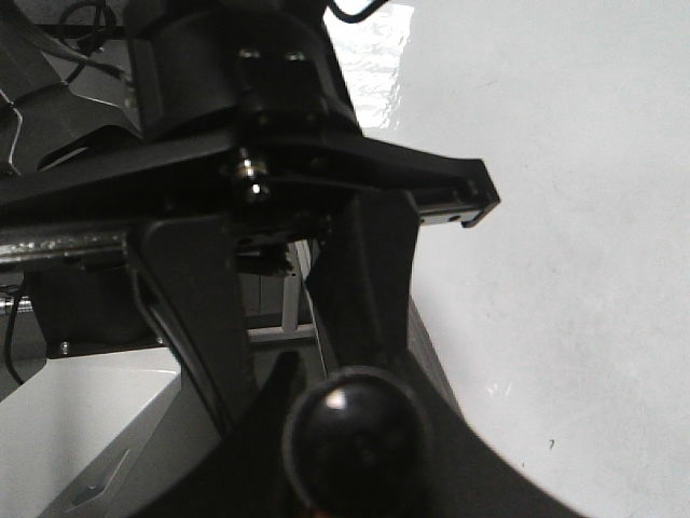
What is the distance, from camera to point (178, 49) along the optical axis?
142mm

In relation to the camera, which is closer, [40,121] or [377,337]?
[377,337]

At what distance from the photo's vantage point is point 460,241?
0.351 m

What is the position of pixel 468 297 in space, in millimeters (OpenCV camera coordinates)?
(73, 30, 324)

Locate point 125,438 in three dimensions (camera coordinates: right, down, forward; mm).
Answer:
(-167, 142, 397)

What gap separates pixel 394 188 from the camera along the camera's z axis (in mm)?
151

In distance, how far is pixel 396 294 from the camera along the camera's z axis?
0.146m

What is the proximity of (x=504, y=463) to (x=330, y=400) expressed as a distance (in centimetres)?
2.6

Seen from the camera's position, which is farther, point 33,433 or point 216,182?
point 33,433

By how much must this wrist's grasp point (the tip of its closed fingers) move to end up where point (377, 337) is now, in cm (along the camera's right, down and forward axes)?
(0.7, -0.8, 2.4)

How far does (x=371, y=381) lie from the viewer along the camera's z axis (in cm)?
8.4

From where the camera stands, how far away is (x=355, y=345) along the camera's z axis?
0.152m

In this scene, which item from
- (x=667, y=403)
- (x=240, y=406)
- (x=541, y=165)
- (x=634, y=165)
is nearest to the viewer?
(x=240, y=406)

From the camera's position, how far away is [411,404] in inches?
3.35

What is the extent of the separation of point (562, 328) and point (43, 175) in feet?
0.809

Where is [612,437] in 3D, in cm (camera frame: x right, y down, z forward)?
(11.8, 8.5, 23.8)

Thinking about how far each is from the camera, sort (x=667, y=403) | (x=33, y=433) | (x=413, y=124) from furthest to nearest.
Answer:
(x=413, y=124)
(x=33, y=433)
(x=667, y=403)

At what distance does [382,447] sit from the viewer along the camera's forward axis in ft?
0.249

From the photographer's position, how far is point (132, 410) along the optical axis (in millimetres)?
397

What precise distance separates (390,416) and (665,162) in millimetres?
278

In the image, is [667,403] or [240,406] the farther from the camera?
[667,403]

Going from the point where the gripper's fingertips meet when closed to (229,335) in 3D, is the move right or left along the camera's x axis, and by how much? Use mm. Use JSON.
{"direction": "left", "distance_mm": 29}

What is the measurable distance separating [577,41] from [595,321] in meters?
0.220

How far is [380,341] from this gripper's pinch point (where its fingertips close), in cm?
2.6

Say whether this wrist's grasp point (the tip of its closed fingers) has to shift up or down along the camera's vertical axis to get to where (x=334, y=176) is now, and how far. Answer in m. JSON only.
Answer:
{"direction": "up", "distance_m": 0.052}

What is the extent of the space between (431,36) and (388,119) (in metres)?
0.099

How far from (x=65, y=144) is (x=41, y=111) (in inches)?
1.05
